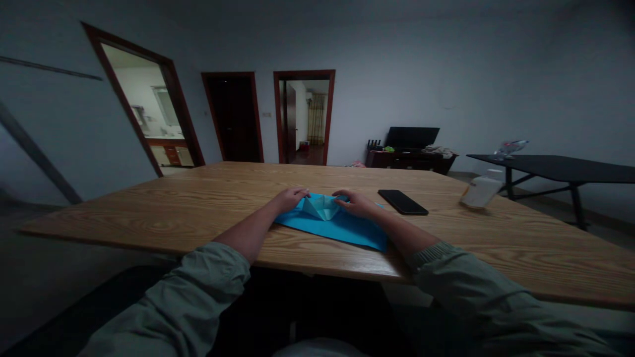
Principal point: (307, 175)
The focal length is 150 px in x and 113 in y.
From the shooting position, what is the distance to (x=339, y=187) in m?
0.62

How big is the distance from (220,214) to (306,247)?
263mm

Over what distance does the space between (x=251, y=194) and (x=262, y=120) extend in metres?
2.25

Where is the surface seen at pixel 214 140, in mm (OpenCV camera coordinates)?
(-1545, -782, 2571)

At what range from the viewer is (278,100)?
7.711 feet

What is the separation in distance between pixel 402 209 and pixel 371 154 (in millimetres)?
2125

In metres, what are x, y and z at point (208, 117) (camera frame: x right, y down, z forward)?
(-1.505, -1.196, 2.364)

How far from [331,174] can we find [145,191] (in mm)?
731

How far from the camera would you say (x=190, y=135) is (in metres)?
2.15

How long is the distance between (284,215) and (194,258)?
0.22 metres

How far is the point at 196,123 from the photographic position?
2136 mm

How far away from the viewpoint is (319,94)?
14.931 feet

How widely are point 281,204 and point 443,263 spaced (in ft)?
0.98

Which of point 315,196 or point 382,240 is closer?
point 382,240

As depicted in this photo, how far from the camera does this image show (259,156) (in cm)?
270.4

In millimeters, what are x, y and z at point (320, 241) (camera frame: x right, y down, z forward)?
(29, 184, 327)

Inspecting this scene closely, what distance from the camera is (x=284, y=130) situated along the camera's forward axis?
2.59 m

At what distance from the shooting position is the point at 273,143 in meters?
2.57

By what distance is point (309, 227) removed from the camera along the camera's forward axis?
37.2cm
